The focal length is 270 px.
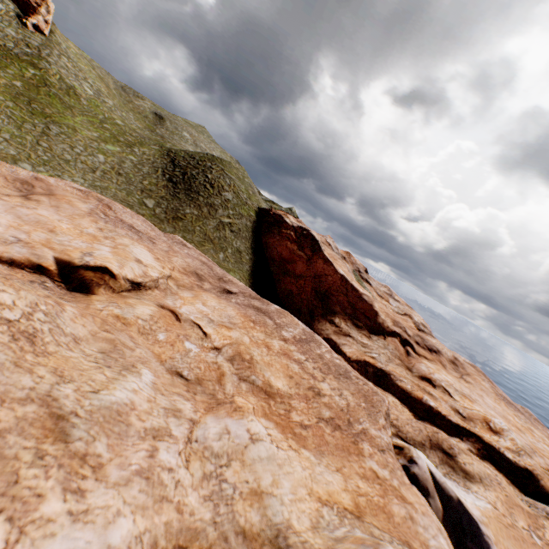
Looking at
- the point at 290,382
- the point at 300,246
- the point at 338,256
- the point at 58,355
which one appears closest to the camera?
the point at 58,355

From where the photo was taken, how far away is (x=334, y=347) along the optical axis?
30.2m

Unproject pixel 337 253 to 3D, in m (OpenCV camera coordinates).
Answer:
(11.20, -3.73, 48.78)

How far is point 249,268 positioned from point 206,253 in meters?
6.10

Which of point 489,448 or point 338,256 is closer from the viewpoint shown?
point 489,448

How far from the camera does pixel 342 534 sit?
930cm

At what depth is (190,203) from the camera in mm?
33031

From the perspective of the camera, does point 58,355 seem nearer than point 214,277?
Yes

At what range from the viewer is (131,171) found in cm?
3253

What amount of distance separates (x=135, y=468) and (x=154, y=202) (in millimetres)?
27955

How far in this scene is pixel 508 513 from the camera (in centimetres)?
1430

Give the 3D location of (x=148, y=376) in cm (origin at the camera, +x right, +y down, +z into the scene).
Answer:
(-560, 453, 1224)

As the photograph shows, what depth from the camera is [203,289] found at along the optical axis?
71.6ft

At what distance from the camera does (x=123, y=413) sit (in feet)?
32.6

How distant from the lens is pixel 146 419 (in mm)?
10383

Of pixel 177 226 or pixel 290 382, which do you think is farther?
pixel 177 226

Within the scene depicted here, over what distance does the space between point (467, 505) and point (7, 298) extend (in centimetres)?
2192

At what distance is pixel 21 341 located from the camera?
9312 mm

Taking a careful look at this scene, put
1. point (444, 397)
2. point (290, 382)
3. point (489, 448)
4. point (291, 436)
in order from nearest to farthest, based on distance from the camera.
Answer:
point (291, 436), point (290, 382), point (489, 448), point (444, 397)

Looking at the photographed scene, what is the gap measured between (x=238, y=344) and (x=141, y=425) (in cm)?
778

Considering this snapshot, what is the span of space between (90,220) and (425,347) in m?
40.2

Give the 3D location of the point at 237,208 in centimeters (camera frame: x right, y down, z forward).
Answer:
(-514, -917, 3784)

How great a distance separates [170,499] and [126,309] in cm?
965
